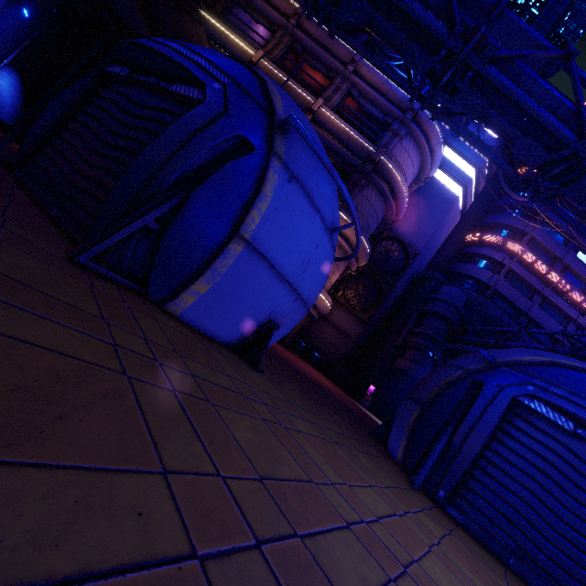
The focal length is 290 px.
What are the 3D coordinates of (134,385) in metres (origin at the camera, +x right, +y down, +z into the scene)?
(-1.13, 0.66, 2.09)

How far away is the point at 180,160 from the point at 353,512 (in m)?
4.90

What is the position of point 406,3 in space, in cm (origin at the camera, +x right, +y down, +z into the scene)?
(338, -859, 869)

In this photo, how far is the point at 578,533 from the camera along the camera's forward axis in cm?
578

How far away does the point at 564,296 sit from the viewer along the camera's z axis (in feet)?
107

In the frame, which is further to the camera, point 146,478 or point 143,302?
point 143,302

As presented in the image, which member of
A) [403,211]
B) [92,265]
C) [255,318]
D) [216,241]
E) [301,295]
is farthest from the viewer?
[403,211]

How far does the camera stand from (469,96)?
9.74 m

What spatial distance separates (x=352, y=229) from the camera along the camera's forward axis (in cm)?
1878

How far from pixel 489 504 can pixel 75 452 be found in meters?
8.24

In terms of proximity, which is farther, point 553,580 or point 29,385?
point 553,580

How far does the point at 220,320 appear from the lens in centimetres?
527

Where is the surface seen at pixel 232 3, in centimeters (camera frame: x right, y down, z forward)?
(-419, -1992, 2014)

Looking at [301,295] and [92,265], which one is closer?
[92,265]

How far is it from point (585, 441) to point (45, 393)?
9225 mm

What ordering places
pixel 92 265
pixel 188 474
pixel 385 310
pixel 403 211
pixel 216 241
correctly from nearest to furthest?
1. pixel 188 474
2. pixel 92 265
3. pixel 216 241
4. pixel 403 211
5. pixel 385 310

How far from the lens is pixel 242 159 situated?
469 centimetres

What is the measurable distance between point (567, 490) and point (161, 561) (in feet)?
27.7

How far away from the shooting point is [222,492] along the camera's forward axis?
1.72 metres

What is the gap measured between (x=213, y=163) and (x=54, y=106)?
180 inches

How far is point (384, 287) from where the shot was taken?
2680 centimetres

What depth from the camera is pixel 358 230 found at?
650 centimetres

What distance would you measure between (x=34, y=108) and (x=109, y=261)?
2047 centimetres
